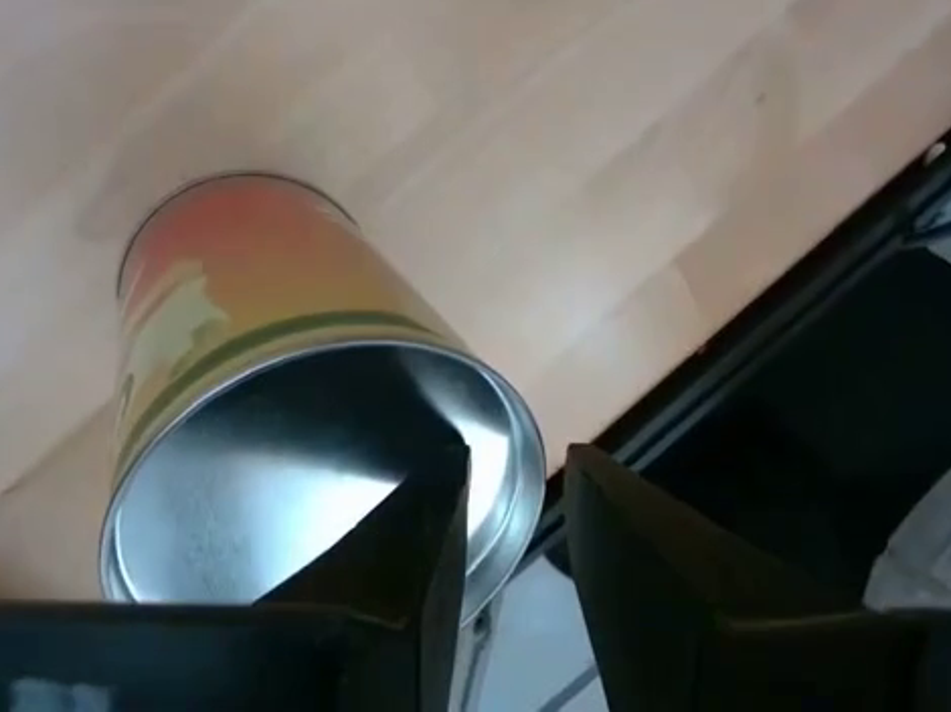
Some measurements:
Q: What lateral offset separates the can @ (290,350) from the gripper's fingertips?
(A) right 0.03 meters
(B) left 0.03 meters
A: (B) left 0.03 meters
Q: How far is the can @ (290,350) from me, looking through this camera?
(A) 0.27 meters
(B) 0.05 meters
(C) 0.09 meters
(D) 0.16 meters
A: (C) 0.09 meters
